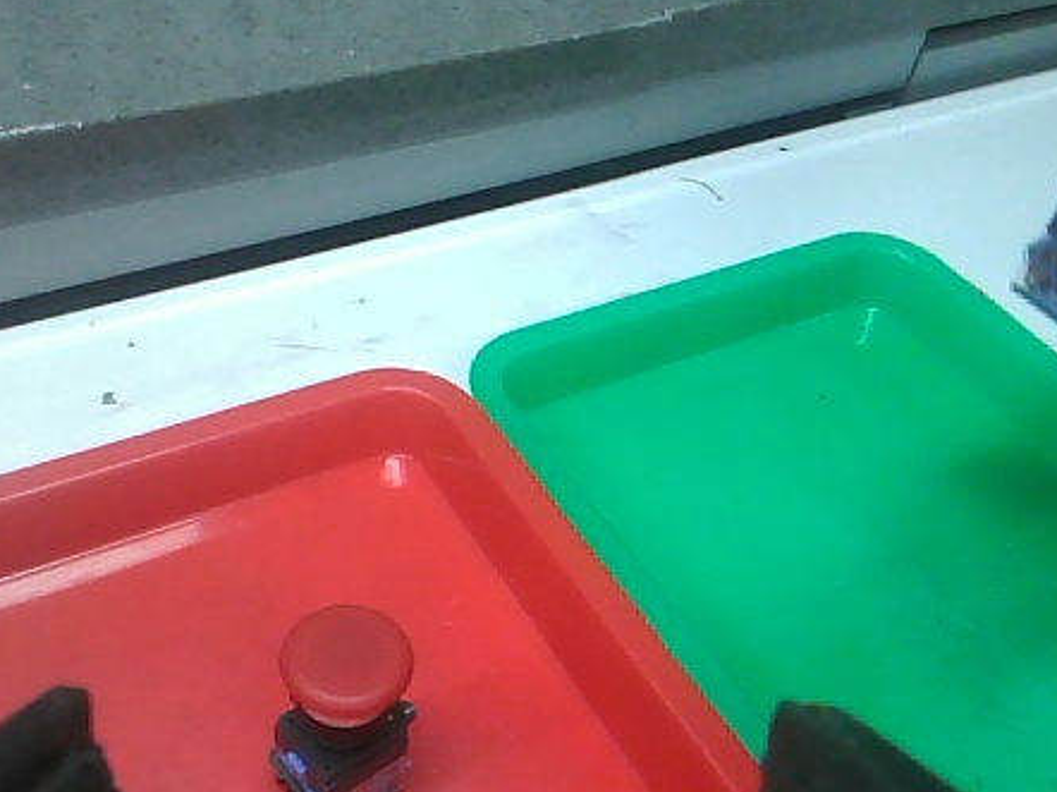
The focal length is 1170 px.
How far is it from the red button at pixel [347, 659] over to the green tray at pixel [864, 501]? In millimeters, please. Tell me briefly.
About 271mm.
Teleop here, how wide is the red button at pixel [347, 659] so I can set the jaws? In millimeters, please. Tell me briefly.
Roughly 37mm.
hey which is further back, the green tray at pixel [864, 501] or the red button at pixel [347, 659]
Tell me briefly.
The green tray.
